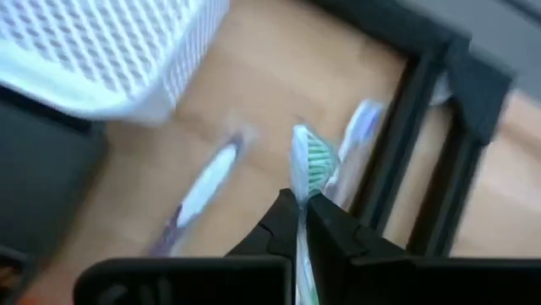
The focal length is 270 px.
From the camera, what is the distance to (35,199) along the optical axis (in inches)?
6.59

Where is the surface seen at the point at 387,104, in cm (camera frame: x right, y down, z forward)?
(9.2, -3.9, 21.5)

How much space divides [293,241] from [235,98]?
0.148m

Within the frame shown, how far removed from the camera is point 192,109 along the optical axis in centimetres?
19.0

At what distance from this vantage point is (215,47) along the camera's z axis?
19.7 centimetres

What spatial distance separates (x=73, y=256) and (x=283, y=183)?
0.143m

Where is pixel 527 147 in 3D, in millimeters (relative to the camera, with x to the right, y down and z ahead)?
(220, -5, 233)

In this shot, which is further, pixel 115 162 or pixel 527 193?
pixel 527 193

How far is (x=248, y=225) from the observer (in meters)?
0.191

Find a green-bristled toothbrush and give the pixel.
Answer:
(311, 165)

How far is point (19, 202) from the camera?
16.6 centimetres

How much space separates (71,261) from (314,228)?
171mm

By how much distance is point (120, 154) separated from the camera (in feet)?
0.591

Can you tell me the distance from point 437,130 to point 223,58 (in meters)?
0.176

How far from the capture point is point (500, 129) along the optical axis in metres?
0.227

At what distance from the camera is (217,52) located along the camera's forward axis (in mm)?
197

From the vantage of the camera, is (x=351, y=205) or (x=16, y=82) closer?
(x=16, y=82)

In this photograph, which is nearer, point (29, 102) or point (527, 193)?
point (29, 102)
